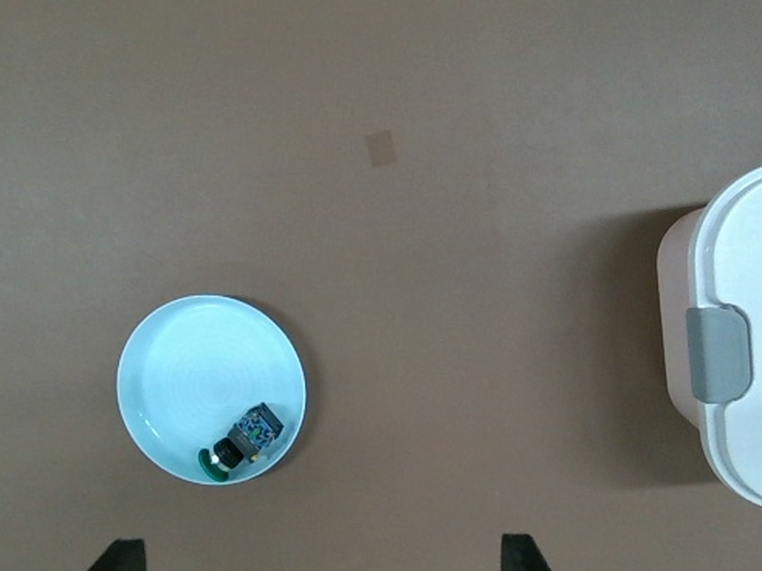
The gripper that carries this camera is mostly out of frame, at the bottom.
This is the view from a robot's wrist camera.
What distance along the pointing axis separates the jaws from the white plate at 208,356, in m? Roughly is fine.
0.42 m
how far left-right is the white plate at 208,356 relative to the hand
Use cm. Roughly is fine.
14 cm to the left
